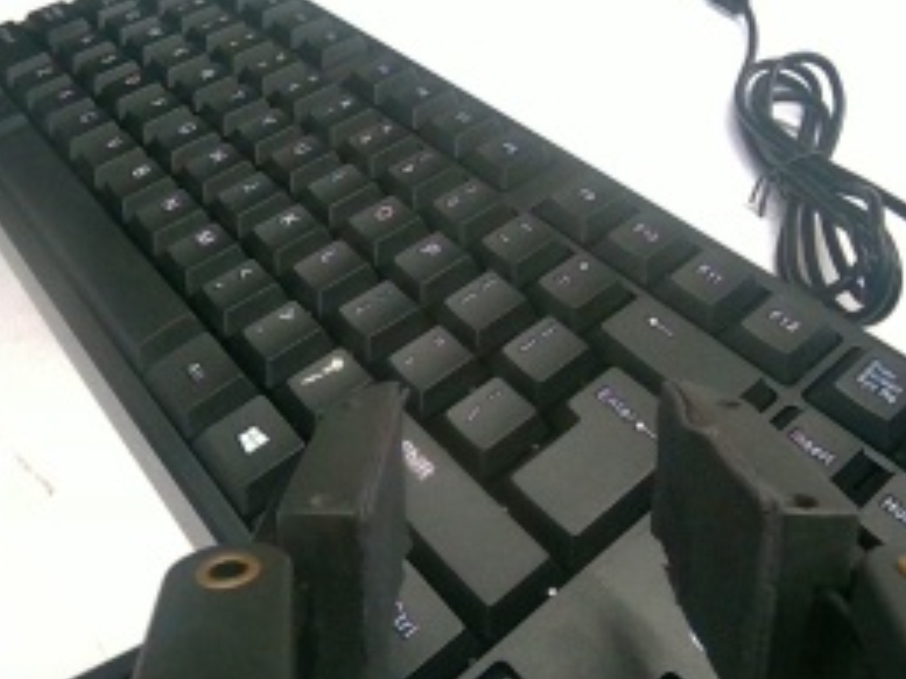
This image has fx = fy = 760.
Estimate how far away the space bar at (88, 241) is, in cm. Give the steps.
Real size: about 1.6 cm
Endpoints: (60, 264), (112, 222)
Apparent size = sqrt((112 - 60)^2 + (264 - 222)^2) = 67 px
Distance from the camera = focal length * real size / apparent size = 760 * 1.6 / 67 = 18.1 cm
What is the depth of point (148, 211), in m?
0.194
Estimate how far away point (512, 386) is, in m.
0.155
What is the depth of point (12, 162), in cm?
21.6
